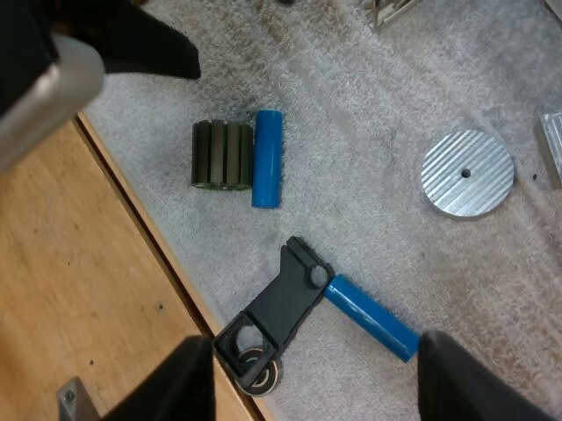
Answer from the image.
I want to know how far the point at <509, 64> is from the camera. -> 32.7 cm
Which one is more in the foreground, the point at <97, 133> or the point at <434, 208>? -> the point at <434, 208>
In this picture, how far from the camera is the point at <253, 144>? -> 36.1 cm
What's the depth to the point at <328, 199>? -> 35.3 cm
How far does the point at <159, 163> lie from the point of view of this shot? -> 39.3 cm
